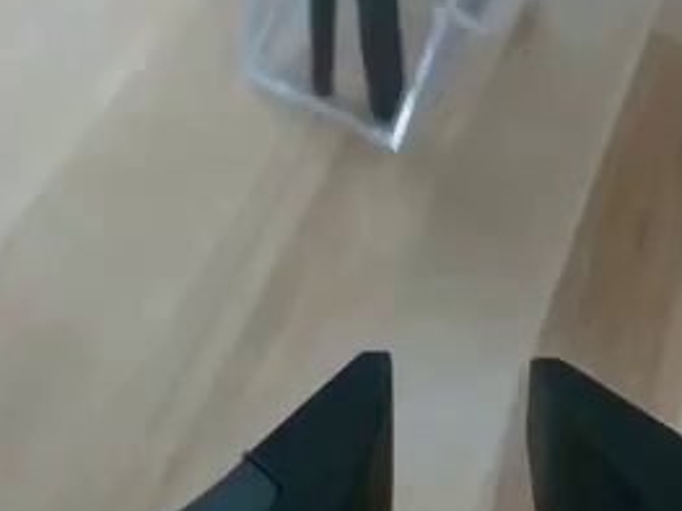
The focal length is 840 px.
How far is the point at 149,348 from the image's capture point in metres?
0.208

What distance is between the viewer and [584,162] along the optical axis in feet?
0.836

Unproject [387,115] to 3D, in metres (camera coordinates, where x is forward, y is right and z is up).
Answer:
(0.242, 0.014, 0.040)

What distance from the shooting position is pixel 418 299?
225 millimetres

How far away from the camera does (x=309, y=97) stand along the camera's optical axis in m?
0.249

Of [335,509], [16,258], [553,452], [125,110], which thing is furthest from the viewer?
[125,110]

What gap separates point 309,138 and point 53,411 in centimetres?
10.1

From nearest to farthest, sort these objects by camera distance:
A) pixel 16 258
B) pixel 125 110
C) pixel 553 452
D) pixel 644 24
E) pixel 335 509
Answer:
pixel 335 509 < pixel 553 452 < pixel 16 258 < pixel 125 110 < pixel 644 24

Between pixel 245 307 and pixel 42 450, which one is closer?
pixel 42 450

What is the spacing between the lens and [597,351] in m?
0.226

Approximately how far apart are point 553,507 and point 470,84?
189mm

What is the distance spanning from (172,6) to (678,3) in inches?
6.96

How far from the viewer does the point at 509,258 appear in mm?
235

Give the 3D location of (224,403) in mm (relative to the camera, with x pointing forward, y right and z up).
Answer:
(204, -28, -35)

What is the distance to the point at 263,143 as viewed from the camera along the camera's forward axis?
0.240 meters

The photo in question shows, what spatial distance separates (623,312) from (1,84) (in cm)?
18.4

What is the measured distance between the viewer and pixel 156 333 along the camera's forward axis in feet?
0.689

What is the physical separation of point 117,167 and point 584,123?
142mm

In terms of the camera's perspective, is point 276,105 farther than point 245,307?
Yes

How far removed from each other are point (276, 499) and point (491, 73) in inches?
8.64

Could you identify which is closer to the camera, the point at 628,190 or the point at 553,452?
the point at 553,452

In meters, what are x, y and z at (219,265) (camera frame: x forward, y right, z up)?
(0.221, -0.031, -0.003)

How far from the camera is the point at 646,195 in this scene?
0.252 m
